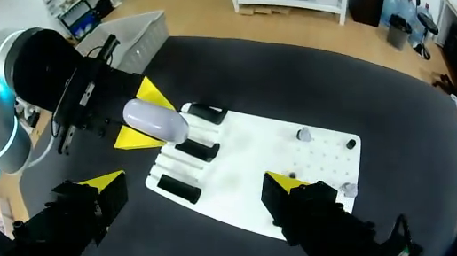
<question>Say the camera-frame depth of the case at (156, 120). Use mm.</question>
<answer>Around 128 millimetres.</answer>
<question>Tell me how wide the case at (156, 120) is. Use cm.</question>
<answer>Probably around 2.3 centimetres.</answer>
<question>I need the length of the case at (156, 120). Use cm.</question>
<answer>It's 5.1 centimetres long.</answer>
